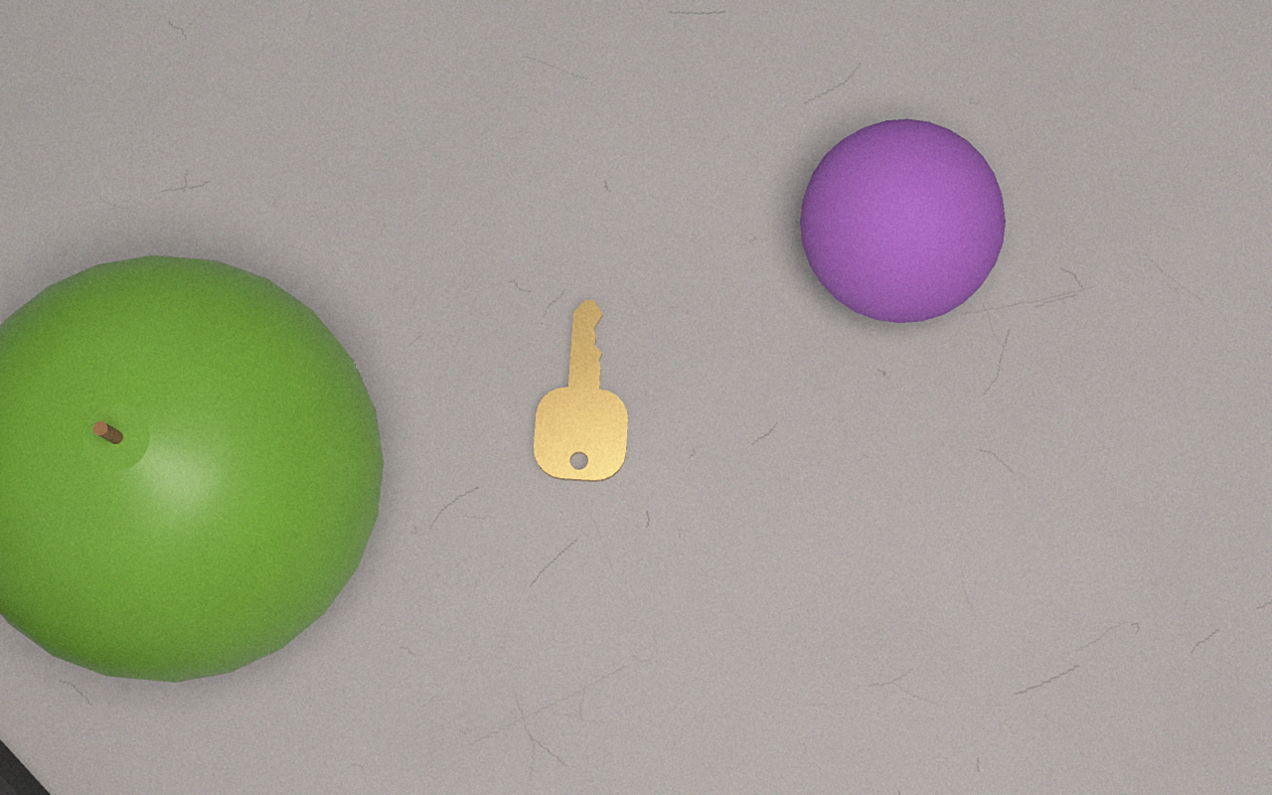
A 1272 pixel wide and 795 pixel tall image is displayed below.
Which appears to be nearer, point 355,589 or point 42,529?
point 42,529

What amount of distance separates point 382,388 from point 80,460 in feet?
0.302

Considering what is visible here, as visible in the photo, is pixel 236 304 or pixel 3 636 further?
pixel 3 636

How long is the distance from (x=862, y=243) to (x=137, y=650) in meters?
0.161

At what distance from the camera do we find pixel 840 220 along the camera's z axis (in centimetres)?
38.7

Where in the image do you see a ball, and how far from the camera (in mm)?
(902, 221), 381 mm

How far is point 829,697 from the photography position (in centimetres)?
40.7

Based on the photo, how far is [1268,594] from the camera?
41.0 cm

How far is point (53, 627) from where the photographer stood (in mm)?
350

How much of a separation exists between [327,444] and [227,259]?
0.283 feet

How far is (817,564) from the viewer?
411 mm

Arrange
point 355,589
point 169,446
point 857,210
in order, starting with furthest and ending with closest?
1. point 355,589
2. point 857,210
3. point 169,446

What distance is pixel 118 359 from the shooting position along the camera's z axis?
13.49 inches

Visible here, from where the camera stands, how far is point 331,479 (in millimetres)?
355

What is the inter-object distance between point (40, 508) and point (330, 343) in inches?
2.49

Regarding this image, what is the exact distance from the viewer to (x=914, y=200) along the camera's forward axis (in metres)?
0.381

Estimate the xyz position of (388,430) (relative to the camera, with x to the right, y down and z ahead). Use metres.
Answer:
(-0.054, 0.007, 0.417)

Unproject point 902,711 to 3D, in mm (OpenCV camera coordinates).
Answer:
(57, 67, 406)
